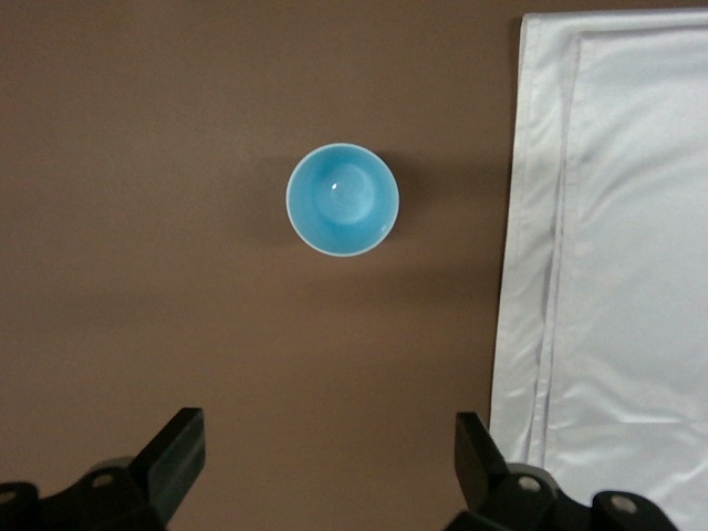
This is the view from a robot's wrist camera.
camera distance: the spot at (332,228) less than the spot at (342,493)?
yes

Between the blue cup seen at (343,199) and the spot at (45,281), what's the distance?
Roughly 11.1 inches.

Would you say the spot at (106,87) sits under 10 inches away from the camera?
no

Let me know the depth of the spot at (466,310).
I'd say 15.6 inches.

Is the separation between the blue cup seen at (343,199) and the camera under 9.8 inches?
no

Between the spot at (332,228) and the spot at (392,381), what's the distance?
Approximately 6.3 inches.

